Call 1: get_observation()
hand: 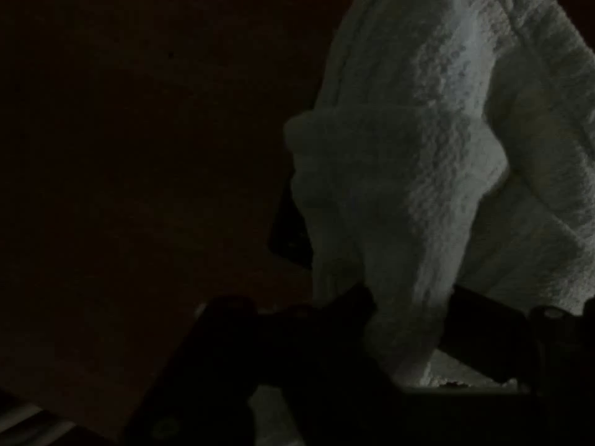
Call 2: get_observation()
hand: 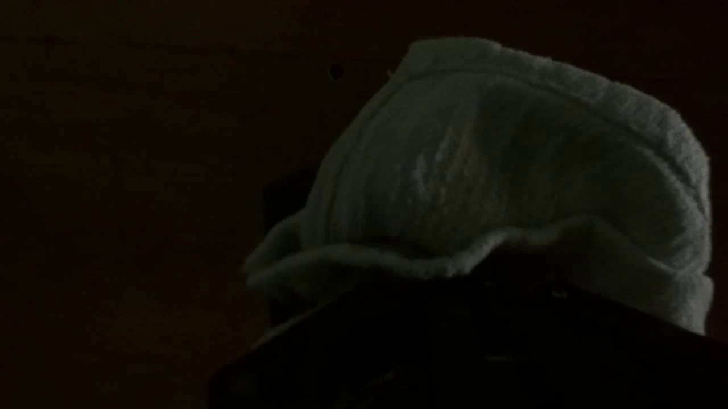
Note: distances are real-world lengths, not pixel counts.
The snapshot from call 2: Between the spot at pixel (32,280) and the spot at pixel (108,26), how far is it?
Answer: 19.8 cm
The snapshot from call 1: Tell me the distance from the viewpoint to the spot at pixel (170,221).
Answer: 37.7 cm
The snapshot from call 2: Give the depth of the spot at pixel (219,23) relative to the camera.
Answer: 26.3 cm
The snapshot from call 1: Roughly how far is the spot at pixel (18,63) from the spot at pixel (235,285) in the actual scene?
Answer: 26.1 cm
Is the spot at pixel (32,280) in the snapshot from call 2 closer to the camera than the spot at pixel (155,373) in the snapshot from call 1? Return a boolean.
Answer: true
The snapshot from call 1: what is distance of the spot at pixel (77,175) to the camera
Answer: 39.8 cm
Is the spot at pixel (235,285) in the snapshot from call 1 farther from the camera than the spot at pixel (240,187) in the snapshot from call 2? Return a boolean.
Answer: true
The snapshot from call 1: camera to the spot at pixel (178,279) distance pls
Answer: 38.8 cm
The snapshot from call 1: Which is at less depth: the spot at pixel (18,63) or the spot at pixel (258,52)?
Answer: the spot at pixel (258,52)
